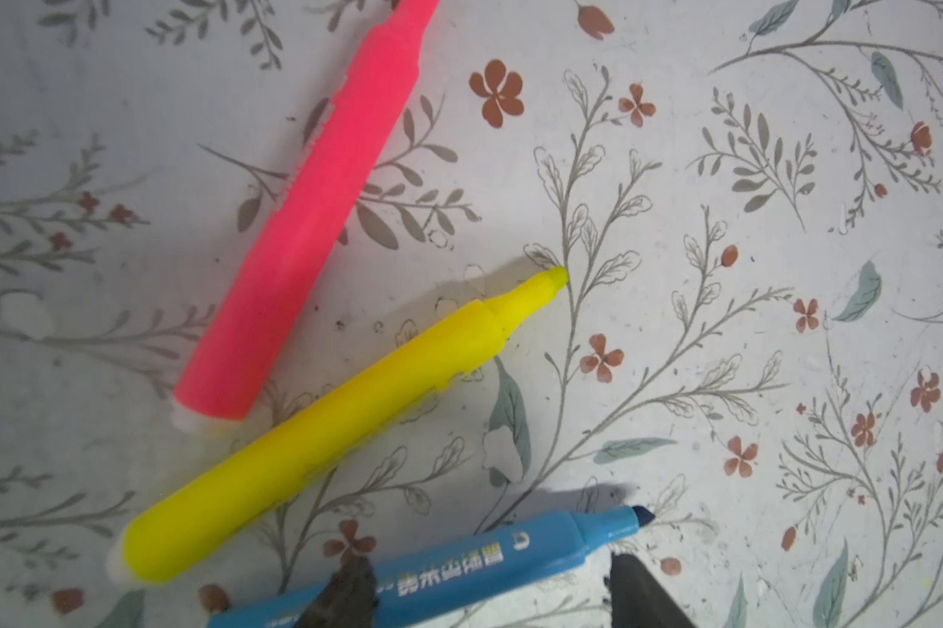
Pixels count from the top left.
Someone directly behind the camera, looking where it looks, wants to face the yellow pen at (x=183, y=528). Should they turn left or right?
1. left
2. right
1
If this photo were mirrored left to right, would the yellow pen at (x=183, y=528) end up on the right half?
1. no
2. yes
2
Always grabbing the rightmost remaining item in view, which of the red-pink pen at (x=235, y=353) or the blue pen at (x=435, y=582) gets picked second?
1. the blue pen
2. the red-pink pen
2
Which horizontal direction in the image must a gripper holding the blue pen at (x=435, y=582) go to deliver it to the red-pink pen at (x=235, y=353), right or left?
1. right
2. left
2
